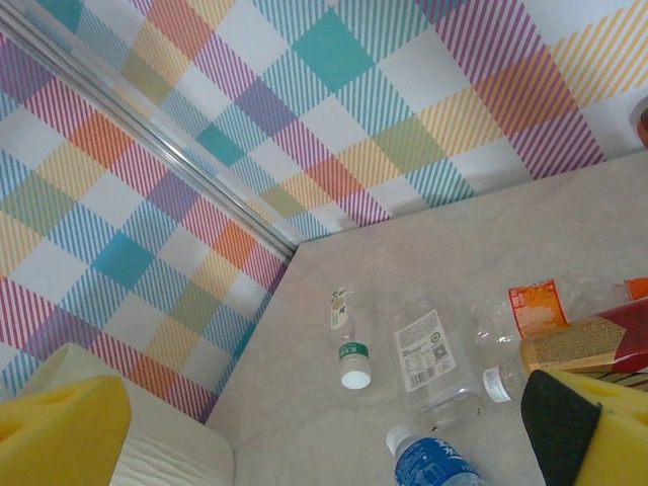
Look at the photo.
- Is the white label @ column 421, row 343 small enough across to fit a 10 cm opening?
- yes
